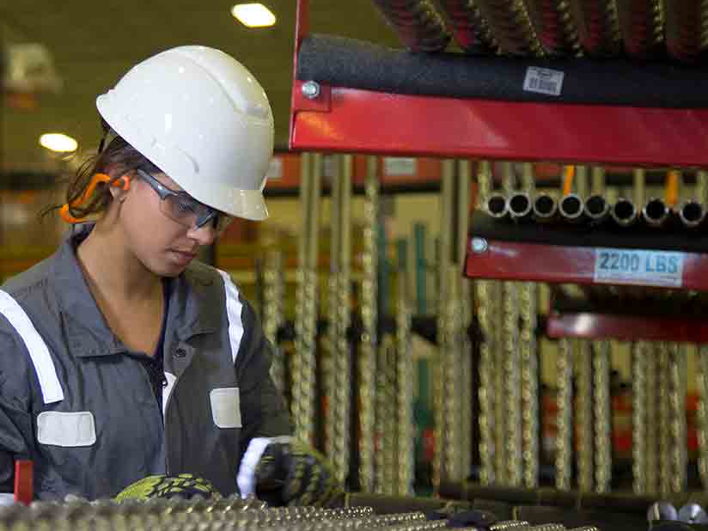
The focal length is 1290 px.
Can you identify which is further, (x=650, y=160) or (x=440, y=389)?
(x=440, y=389)

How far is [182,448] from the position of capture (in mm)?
2778

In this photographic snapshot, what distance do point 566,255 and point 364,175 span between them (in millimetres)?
3587

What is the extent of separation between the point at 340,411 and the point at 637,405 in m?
1.36

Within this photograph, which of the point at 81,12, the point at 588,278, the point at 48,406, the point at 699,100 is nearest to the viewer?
the point at 699,100

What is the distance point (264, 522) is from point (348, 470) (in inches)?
164

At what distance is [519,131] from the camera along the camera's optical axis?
2.29 m

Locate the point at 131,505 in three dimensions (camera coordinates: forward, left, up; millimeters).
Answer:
(1567, 271, -292)

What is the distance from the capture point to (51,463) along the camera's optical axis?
104 inches

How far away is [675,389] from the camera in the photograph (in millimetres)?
6014

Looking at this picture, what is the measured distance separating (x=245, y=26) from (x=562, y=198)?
11.4 m

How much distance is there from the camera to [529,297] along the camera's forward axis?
568cm

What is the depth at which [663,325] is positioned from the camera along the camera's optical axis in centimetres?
463

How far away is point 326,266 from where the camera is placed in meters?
7.35

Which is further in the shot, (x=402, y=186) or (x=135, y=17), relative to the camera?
(x=135, y=17)

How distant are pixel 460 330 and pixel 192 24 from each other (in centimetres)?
904

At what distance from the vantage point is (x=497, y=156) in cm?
229

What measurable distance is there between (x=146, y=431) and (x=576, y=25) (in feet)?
4.07

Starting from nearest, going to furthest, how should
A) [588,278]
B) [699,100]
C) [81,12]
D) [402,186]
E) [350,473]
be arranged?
[699,100]
[588,278]
[350,473]
[402,186]
[81,12]

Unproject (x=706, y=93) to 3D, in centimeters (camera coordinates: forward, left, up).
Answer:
(223, -60, 29)

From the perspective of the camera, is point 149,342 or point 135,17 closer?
point 149,342

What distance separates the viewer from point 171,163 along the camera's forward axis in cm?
283

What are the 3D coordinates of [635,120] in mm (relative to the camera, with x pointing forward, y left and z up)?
(2258, -489, 252)
